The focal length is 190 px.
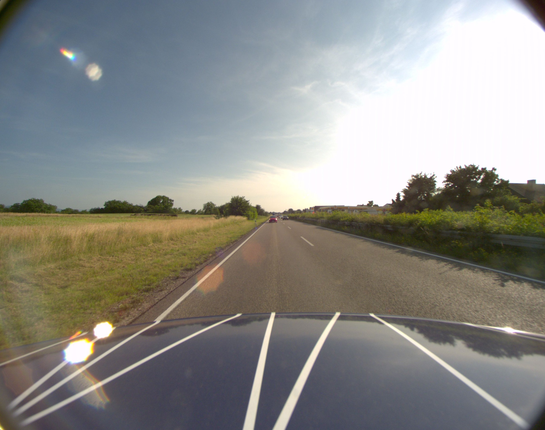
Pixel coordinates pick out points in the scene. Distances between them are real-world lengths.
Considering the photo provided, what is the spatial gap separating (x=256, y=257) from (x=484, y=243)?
7509mm

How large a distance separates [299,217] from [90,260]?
148 feet

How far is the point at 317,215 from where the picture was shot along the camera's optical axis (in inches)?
1245

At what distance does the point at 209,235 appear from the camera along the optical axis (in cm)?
1716

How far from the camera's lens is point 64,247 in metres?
7.96

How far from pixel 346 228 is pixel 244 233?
369 inches

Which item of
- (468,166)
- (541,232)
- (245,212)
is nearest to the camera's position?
(541,232)

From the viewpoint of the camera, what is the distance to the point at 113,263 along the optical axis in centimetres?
732

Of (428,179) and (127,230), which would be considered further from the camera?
(428,179)

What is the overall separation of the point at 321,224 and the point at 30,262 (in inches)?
924

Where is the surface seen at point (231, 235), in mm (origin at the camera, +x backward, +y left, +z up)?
(-16357, 3616, -1586)

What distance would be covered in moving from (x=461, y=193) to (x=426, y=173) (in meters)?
8.23

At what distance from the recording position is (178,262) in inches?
282

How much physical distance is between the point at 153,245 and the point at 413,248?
12995 millimetres

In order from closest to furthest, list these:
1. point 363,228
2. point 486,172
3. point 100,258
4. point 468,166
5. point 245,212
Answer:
point 100,258, point 363,228, point 486,172, point 468,166, point 245,212

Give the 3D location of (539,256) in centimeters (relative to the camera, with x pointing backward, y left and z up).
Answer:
(-481, -669, -100)

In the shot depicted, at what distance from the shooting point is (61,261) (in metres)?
7.25

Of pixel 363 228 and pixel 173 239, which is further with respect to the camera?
pixel 363 228

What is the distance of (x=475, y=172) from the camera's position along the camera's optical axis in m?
25.1

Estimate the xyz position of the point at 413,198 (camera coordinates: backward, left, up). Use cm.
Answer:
(-3361, -2461, 321)

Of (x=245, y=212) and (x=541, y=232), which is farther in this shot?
(x=245, y=212)

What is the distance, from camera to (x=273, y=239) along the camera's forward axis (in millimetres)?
13032

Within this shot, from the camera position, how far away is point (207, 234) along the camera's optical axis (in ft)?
58.3
